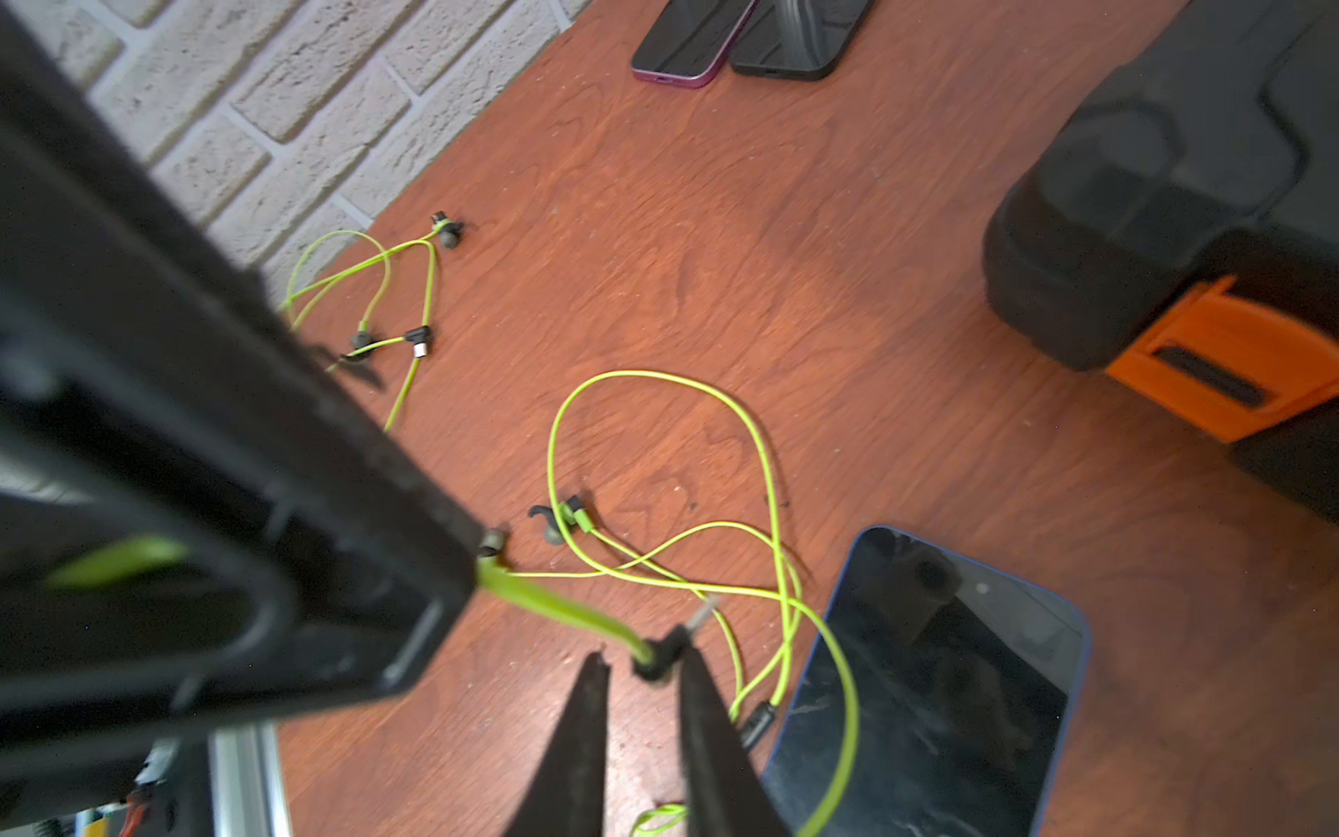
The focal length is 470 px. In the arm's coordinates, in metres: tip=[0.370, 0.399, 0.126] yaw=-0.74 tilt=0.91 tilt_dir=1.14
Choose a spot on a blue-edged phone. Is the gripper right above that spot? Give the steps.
Blue-edged phone: pixel (964, 646)
Where the gripper would land: (649, 679)
Gap right in the picture ~ 0.073 m
Gap up in the picture ~ 0.003 m
Picture right, in the arm's axes = (cos(yaw), sin(yaw)) = (cos(-0.74), sin(-0.74)) = (0.738, -0.674)
Picture up, in the arm's axes = (-sin(yaw), cos(yaw)) = (0.674, 0.738)
Move = gap right * picture right + gap up * picture up = 0.073 * (0.738, -0.674) + 0.003 * (0.674, 0.738) = (0.056, -0.047) m
Target = tip + move = (0.370, 0.399) + (0.056, -0.047) = (0.426, 0.352) m
Length of the move = sqrt(0.056**2 + (-0.047)**2) = 0.073 m
Lined up (within 0.02 m)? 0.073 >= 0.02, so no
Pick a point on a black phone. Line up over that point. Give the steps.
Black phone: pixel (792, 42)
Where the gripper would land: (649, 679)
Gap right in the picture ~ 0.050 m
Gap up in the picture ~ 0.301 m
Picture right, in the arm's axes = (cos(yaw), sin(yaw)) = (cos(-0.74), sin(-0.74)) = (0.738, -0.674)
Picture up, in the arm's axes = (-sin(yaw), cos(yaw)) = (0.674, 0.738)
Move = gap right * picture right + gap up * picture up = 0.050 * (0.738, -0.674) + 0.301 * (0.674, 0.738) = (0.240, 0.188) m
Target = tip + move = (0.370, 0.399) + (0.240, 0.188) = (0.610, 0.587) m
Length of the move = sqrt(0.240**2 + 0.188**2) = 0.305 m
Already lined up (within 0.02 m)? 0.305 >= 0.02, so no
